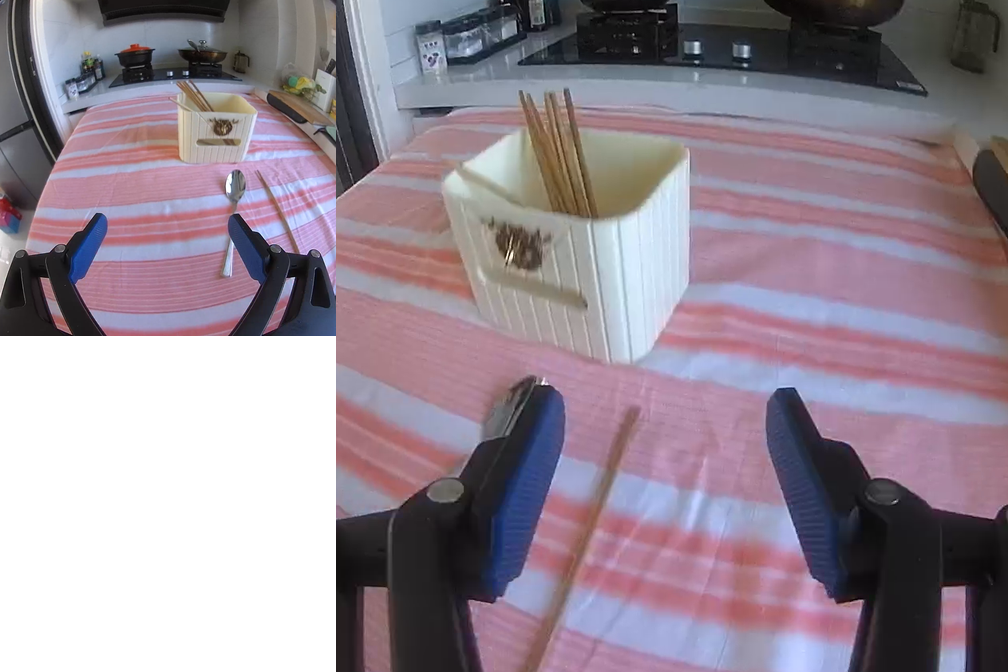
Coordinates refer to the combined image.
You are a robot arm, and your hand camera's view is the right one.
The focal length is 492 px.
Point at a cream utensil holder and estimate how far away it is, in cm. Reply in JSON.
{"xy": [584, 241], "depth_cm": 29.1}
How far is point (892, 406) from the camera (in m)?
0.312
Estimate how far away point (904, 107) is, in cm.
66.4
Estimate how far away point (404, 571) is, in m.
0.054
